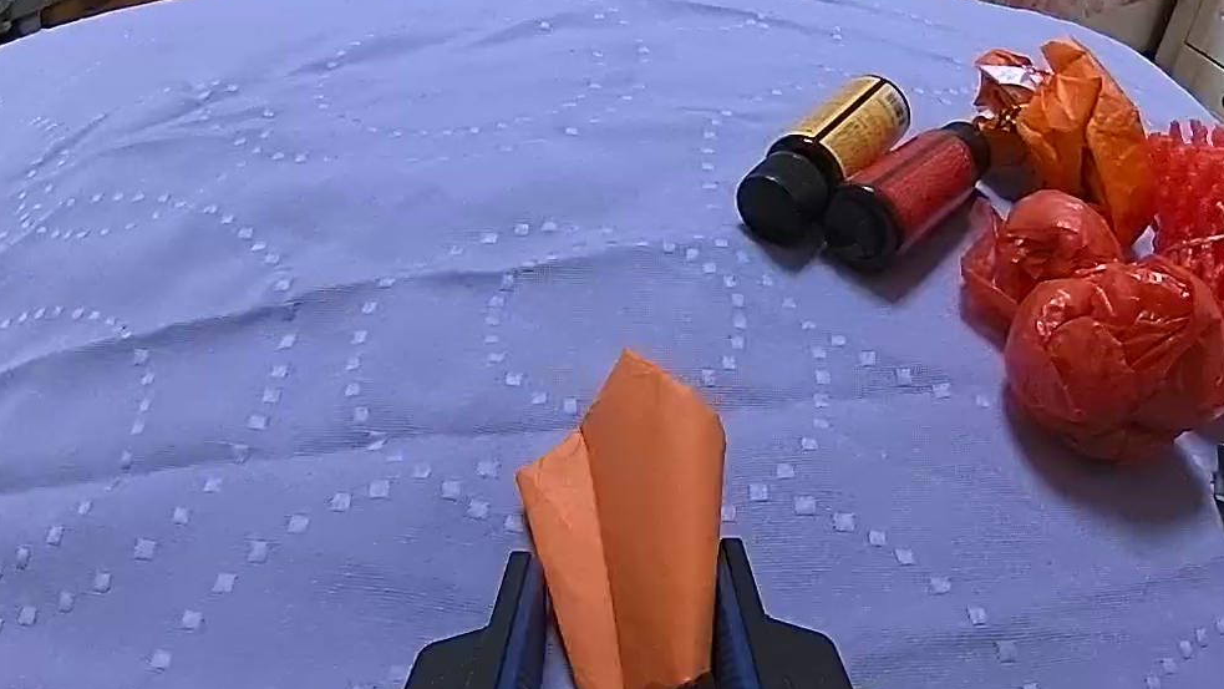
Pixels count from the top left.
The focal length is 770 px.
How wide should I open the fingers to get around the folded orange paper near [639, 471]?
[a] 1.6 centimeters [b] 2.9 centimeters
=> [b] 2.9 centimeters
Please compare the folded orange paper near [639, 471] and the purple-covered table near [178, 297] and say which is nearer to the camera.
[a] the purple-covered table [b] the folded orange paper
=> [b] the folded orange paper
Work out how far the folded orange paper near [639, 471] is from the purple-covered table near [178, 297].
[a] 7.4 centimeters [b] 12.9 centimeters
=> [b] 12.9 centimeters
